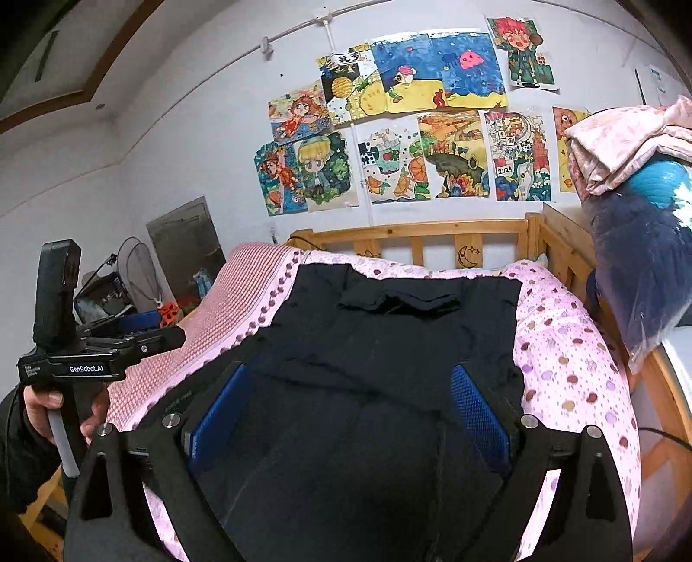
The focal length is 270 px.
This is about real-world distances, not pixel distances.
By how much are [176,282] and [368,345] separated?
88.76 inches

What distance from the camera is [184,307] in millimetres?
2159

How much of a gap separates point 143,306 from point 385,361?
235.1cm

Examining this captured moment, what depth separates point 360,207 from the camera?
115.0 cm

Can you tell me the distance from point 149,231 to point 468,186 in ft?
7.906

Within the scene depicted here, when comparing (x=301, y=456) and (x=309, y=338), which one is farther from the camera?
(x=309, y=338)

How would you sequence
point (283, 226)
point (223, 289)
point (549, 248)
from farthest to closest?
point (283, 226) > point (549, 248) > point (223, 289)

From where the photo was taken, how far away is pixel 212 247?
5.318 feet

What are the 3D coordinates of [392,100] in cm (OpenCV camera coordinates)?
(17.6, -76.7, 85.2)

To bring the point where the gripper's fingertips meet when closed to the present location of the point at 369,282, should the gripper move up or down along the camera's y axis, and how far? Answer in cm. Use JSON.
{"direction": "up", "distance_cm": 6.0}

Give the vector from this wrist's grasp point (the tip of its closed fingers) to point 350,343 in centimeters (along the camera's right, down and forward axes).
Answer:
(0.2, 4.1, 28.0)

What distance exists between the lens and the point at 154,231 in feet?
5.926

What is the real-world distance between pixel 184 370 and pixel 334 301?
345 millimetres

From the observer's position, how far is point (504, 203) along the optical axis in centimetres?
91.1

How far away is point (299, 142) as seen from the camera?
3.530 ft

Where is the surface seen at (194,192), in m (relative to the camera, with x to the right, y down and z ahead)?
(-0.994, -0.653, 1.440)

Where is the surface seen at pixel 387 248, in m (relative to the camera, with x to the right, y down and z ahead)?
(0.173, -0.196, 1.174)

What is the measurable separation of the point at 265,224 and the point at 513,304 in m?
1.273

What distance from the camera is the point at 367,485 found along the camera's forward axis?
220mm

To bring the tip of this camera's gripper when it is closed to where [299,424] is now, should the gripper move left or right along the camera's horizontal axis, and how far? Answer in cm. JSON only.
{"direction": "left", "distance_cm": 6.3}

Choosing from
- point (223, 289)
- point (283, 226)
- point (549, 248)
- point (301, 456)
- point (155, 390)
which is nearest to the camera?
point (301, 456)

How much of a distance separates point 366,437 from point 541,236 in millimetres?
972

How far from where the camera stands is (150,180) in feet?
5.047

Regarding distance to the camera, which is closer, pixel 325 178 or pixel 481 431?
pixel 481 431

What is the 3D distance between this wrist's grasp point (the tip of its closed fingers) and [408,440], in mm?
207

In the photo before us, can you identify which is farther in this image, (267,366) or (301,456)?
(267,366)

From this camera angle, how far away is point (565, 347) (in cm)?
32.6
